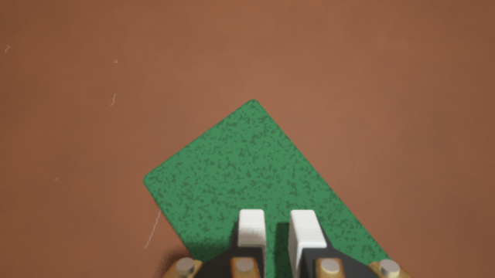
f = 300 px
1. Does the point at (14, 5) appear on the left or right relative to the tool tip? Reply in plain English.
For alignment with the point at (14, 5), the direction of travel is left.
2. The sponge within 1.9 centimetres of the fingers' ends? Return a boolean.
False
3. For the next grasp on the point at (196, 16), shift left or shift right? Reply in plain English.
To bring the tool in line with the point at (196, 16), nudge it left.
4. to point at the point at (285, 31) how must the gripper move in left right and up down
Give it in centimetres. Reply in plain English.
Pointing the fingers straight at the point at (285, 31) calls for a shift of 1.4 centimetres right and 6.9 centimetres up.
